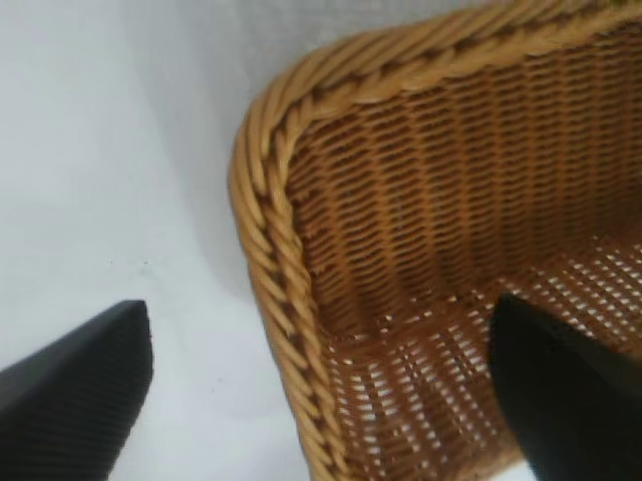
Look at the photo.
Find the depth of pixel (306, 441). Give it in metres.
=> 0.187 meters
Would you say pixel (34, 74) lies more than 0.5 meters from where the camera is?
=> no
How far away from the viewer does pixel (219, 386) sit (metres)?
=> 0.278 meters
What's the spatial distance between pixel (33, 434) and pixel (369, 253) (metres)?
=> 0.198 meters
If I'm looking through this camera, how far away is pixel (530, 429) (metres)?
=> 0.106 meters
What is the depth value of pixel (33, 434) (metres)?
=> 0.076 meters
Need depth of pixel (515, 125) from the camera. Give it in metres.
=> 0.268 meters
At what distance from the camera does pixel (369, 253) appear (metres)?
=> 0.263 meters
